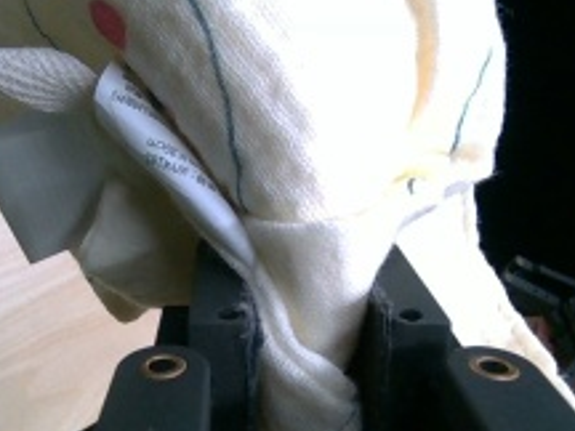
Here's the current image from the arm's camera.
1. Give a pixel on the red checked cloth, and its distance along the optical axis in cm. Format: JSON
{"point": null, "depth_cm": null}
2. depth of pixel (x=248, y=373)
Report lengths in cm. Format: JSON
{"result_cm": 7.7}
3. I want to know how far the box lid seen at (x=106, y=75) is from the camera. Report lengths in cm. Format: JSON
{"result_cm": null}
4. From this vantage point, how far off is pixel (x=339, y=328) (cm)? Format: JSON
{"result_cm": 8.5}
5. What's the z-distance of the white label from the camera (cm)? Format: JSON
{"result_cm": 8.0}
